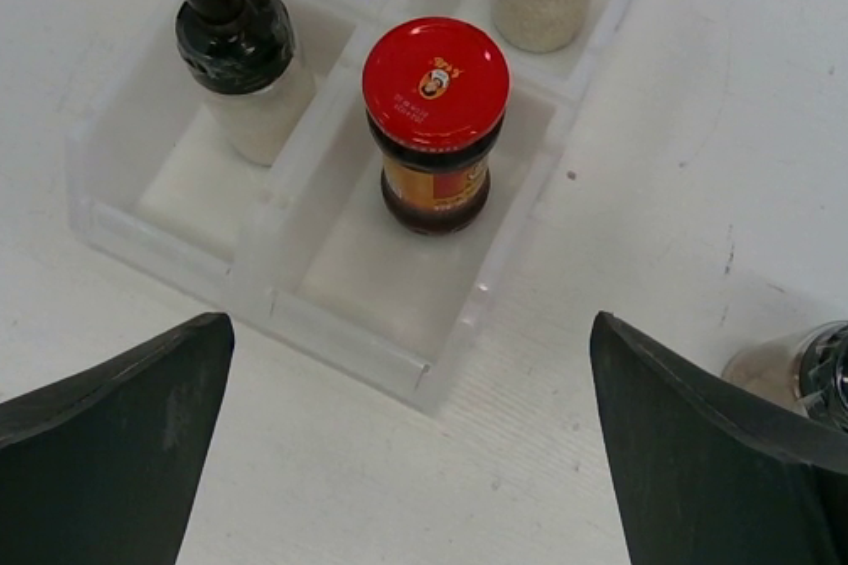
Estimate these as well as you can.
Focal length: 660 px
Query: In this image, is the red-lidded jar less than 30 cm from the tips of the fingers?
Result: yes
